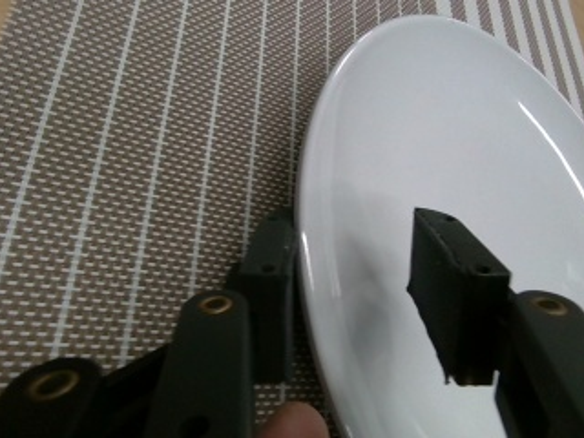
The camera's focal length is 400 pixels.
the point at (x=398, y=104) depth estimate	13.3 cm
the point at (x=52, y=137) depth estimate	9.6 cm
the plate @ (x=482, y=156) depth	16.4 cm
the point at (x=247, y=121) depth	12.1 cm
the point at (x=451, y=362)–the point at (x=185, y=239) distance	6.8 cm
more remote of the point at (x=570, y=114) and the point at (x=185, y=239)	the point at (x=570, y=114)
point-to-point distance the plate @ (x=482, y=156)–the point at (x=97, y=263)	14.9 cm
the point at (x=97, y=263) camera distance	9.2 cm
